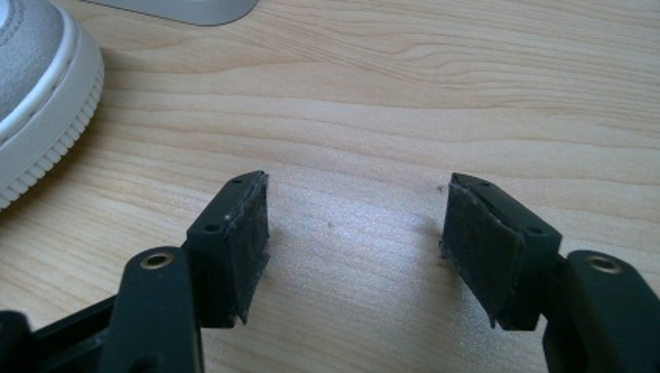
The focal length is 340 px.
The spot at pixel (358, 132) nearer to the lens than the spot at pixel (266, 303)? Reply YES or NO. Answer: NO
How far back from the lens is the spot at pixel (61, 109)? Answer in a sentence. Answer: The range from the camera to the spot at pixel (61, 109) is 10.9 centimetres.
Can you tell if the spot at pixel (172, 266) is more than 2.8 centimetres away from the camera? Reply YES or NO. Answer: YES
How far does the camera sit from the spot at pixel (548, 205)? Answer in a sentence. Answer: The camera's distance to the spot at pixel (548, 205) comes out to 11.3 centimetres.
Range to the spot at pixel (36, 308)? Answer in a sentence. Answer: The spot at pixel (36, 308) has a depth from the camera of 9.6 centimetres.
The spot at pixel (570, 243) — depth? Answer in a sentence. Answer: The estimated depth of the spot at pixel (570, 243) from the camera is 10.7 centimetres.
